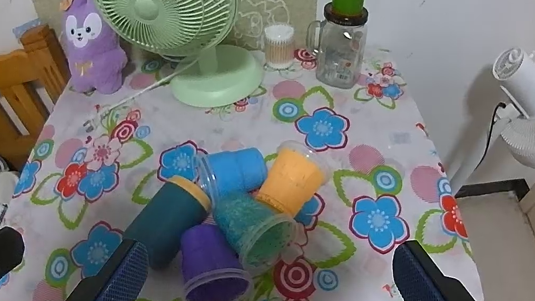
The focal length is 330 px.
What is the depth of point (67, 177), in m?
0.460
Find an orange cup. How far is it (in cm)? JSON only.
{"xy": [293, 184], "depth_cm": 37.8}
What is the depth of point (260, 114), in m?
0.530
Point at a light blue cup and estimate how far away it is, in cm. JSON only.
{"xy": [235, 171], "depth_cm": 38.9}
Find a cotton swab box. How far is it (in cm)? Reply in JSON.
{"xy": [280, 47], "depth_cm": 57.1}
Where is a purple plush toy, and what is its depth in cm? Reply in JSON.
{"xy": [90, 41], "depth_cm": 51.3}
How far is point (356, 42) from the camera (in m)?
0.492
